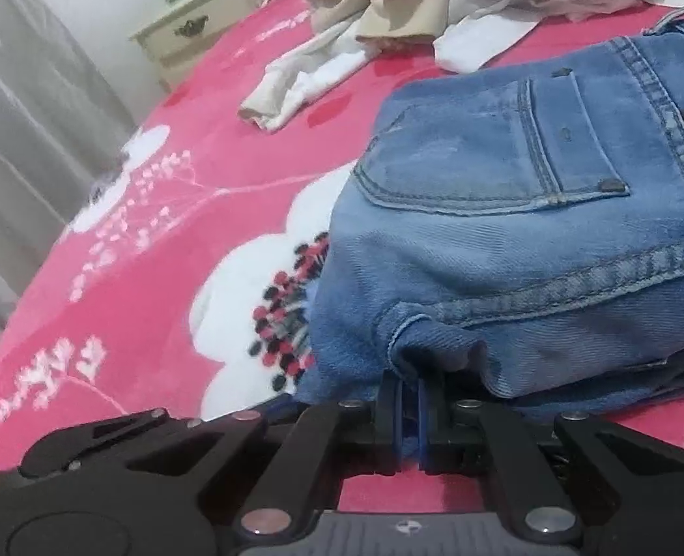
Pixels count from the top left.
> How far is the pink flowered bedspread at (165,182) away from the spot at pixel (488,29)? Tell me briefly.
About 36.5 cm, straight-line.
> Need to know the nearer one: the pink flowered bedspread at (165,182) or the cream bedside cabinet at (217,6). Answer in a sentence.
The pink flowered bedspread is nearer the lens.
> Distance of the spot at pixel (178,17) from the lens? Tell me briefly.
125.6 cm or so.
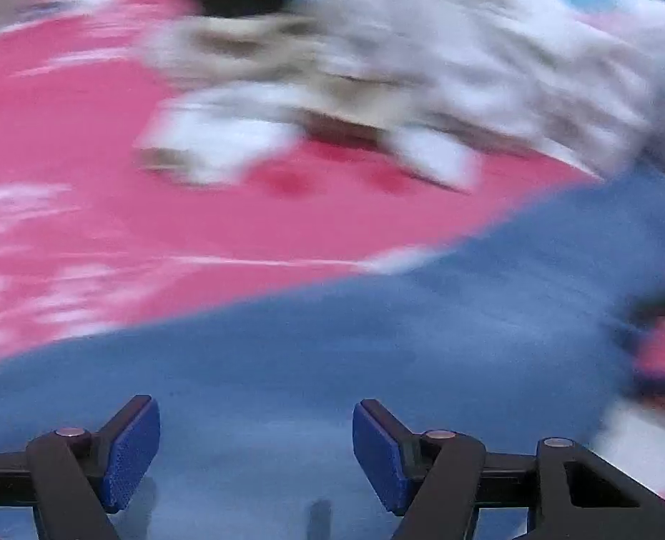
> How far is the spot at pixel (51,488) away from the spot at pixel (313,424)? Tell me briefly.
About 15.5 cm, straight-line.
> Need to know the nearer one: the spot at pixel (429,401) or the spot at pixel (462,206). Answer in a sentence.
The spot at pixel (429,401) is nearer the lens.
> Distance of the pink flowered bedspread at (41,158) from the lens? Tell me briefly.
38.2 cm or so.
